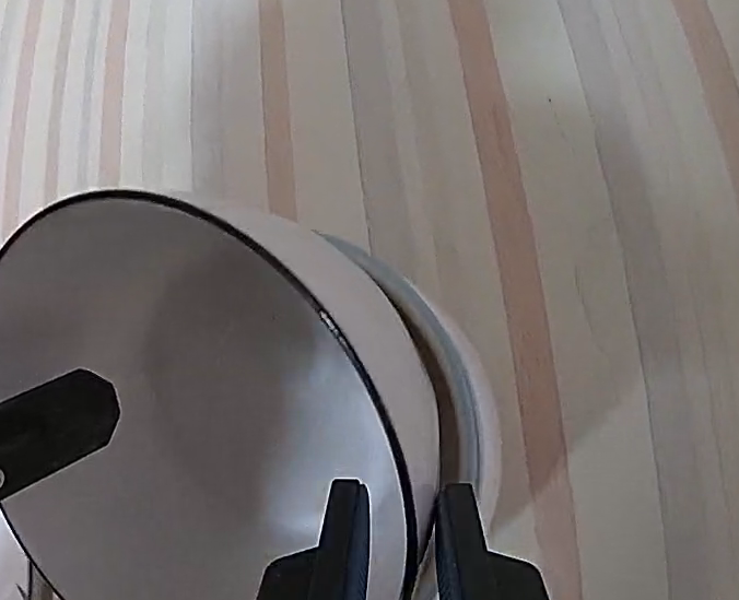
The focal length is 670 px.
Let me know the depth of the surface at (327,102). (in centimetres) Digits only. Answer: 25.9
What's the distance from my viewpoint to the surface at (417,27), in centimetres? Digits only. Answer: 24.8
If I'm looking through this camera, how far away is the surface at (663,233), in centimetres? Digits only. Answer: 20.0
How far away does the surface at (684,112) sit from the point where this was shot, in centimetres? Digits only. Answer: 20.2
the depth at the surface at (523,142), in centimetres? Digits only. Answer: 22.4
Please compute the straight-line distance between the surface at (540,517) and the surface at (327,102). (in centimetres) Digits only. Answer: 17.2
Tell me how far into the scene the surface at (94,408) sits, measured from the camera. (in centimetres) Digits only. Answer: 13.6
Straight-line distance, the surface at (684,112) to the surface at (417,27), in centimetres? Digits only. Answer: 10.6
